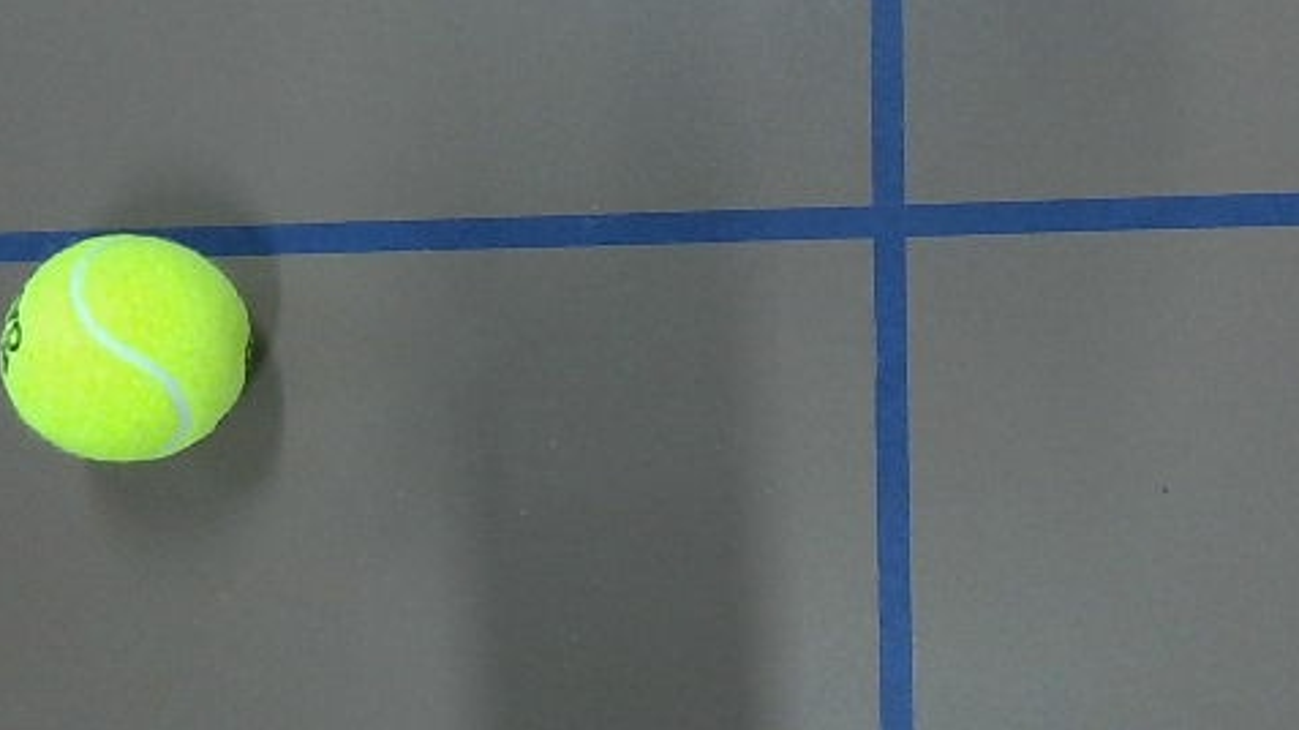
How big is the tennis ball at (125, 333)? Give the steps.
Real size ≈ 6.5 cm
Edge pixels: (125, 235), (125, 458)
Size in pixels = 458 − 235 = 223 px
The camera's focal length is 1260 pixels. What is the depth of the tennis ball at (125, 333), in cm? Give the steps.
Depth = focal length × real size / size in pixels = 1260 × 6.5 / 223 = 36.7 cm
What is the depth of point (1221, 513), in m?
0.379
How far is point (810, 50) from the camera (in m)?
0.396
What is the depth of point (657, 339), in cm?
39.7
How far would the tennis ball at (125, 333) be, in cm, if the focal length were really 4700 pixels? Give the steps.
Depth = focal length × real size / size in pixels = 4700 × 6.5 / 223 = 137.0 cm
